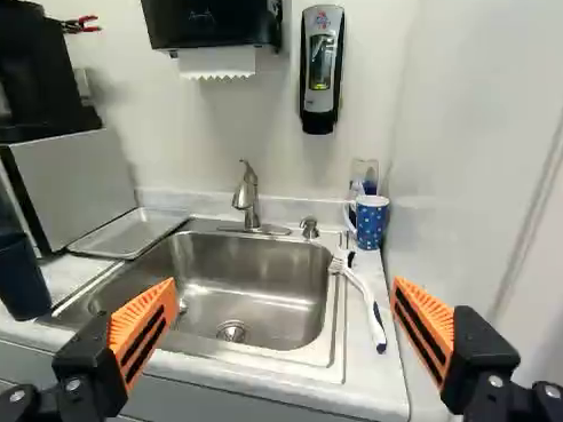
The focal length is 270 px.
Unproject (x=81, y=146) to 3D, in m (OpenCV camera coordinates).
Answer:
(-0.595, -0.189, 0.826)

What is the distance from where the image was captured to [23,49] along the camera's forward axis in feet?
2.262

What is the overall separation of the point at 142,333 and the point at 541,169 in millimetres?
252

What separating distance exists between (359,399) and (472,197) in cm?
33.0

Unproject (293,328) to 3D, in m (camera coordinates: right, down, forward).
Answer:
(0.035, 0.350, 0.790)

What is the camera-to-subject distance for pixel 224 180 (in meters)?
1.004

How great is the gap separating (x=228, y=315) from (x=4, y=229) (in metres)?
0.656

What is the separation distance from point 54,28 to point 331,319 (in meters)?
1.038

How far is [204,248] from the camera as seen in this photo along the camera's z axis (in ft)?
3.049

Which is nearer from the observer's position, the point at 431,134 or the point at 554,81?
the point at 554,81

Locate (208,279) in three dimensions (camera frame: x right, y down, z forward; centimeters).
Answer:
(-25.5, 24.4, 95.1)

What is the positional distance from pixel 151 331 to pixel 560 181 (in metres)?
0.244

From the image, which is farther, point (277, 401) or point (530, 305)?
point (277, 401)

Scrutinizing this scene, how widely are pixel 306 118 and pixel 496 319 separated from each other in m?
0.674

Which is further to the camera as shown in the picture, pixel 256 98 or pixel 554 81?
pixel 256 98

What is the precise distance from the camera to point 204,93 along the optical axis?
0.907m

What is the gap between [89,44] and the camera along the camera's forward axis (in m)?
0.928

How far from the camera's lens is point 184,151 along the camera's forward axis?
99.8 cm

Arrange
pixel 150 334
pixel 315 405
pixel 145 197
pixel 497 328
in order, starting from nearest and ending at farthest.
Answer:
pixel 150 334 → pixel 497 328 → pixel 315 405 → pixel 145 197

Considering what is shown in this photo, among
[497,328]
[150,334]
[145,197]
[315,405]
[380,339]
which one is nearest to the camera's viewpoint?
[150,334]

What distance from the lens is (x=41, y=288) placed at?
57.6cm

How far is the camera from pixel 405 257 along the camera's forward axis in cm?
50.7

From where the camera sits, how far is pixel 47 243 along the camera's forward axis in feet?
2.432
